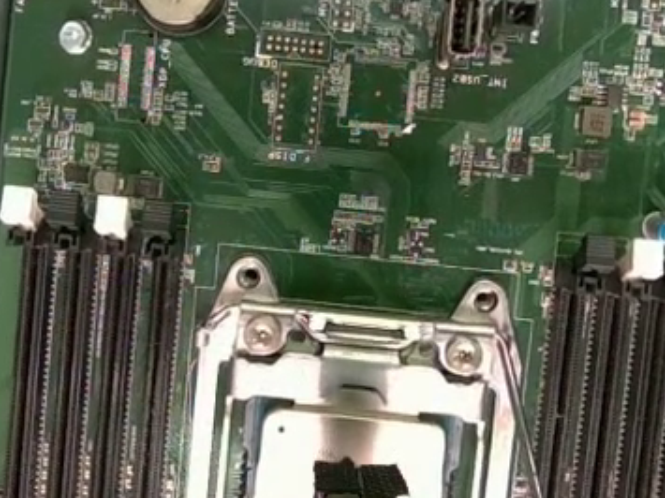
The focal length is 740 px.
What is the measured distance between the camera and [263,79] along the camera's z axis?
17.2cm

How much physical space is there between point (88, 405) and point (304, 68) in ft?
0.310

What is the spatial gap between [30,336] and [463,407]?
0.335 ft

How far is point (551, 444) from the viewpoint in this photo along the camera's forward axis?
178 millimetres

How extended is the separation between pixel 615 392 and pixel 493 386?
0.028m

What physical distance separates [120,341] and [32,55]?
71 mm

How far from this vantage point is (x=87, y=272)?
0.172 m

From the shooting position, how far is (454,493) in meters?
0.179

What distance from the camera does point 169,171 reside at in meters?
0.174

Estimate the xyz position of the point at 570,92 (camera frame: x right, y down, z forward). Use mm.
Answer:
(56, -37, 173)

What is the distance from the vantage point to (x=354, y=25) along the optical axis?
171 millimetres

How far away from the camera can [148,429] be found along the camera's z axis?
177 mm

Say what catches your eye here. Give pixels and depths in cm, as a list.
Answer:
- cover (354, 341): 17.2 cm
- cpu (304, 454): 17.0 cm

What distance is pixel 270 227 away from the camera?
17.5cm

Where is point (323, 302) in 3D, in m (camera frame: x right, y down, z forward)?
(-0.002, 0.012, 0.177)
